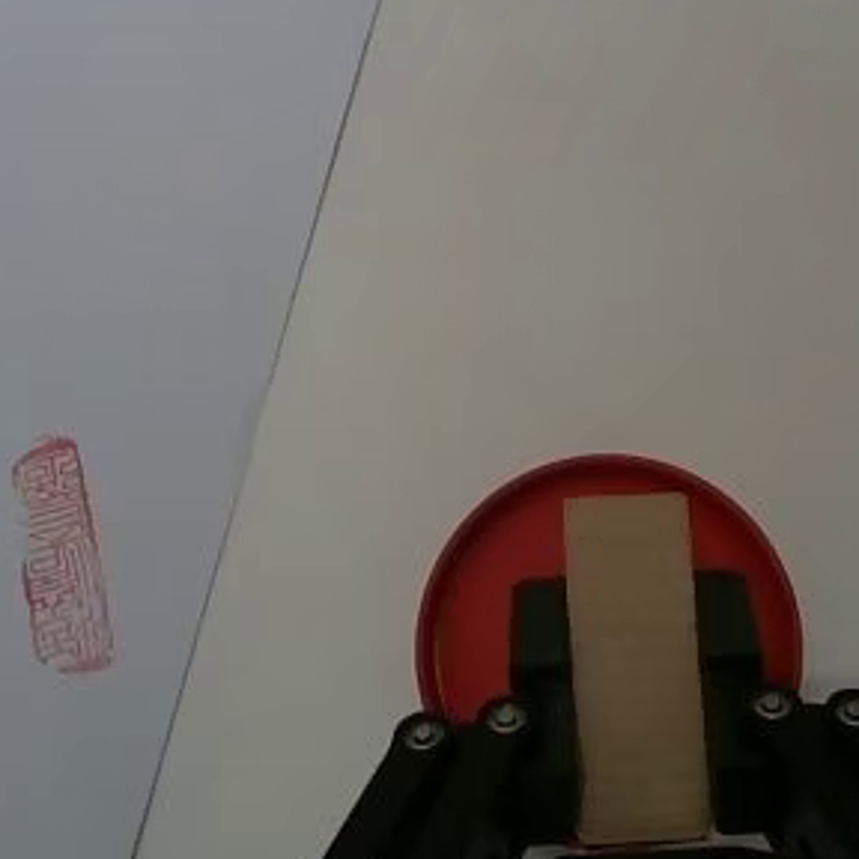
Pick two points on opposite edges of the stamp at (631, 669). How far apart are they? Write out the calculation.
Actual size ~ 1.7 cm
Edges: (570, 673), (698, 666)
Apparent size = sqrt((698 - 570)**2 + (673 - 666)**2) = 128 px
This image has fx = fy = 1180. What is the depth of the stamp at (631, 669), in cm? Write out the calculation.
Distance from the camera = focal length * actual size / apparent size = 1180 * 1.7 / 128 = 15.7 cm
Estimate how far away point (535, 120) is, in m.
0.246
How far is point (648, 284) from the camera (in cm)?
23.1
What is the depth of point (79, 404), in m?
0.217
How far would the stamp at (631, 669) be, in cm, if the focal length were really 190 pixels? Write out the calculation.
Distance from the camera = focal length * actual size / apparent size = 190 * 1.7 / 128 = 2.5 cm
